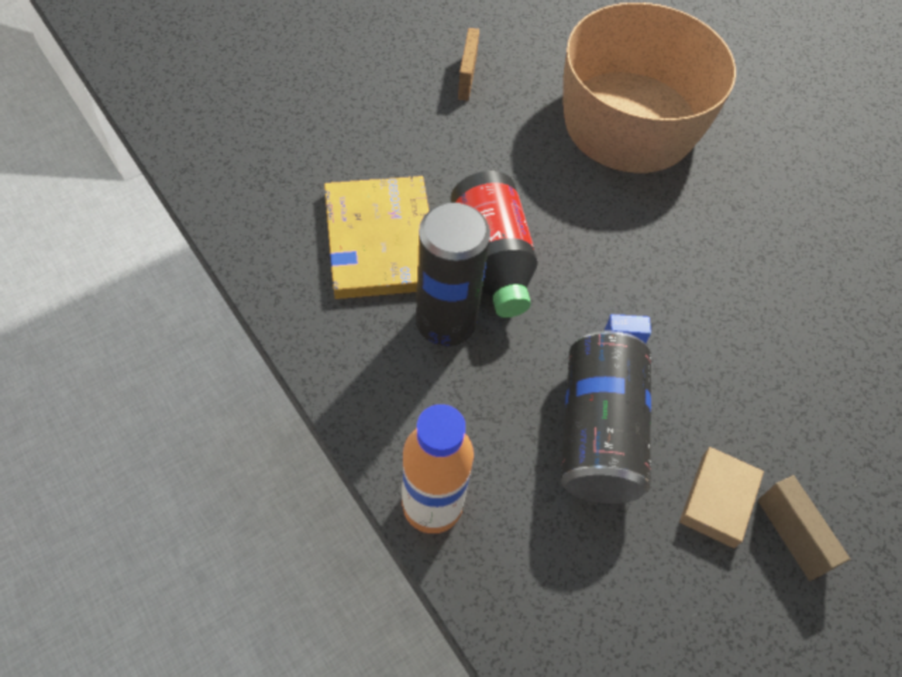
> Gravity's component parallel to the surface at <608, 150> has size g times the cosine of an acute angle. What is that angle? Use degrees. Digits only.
12
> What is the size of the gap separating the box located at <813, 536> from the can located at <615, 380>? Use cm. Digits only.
9.5
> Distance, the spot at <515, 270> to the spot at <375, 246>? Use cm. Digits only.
13.3
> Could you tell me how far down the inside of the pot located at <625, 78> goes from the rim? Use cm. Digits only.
7.8
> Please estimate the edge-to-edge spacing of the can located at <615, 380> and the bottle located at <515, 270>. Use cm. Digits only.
5.2
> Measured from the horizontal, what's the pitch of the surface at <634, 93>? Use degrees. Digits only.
0
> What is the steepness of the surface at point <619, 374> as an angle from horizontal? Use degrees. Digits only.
2
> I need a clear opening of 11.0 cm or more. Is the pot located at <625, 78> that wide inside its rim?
yes
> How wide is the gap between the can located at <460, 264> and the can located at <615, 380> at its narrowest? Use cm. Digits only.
8.2
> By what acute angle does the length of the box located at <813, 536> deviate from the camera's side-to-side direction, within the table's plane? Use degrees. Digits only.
66
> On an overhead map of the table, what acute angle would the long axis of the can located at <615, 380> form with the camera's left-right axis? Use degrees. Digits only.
83
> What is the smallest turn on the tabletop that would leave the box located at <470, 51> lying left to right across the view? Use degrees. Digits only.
82
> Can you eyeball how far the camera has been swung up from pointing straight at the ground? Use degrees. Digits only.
30
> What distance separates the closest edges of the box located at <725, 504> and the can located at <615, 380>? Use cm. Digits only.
3.5
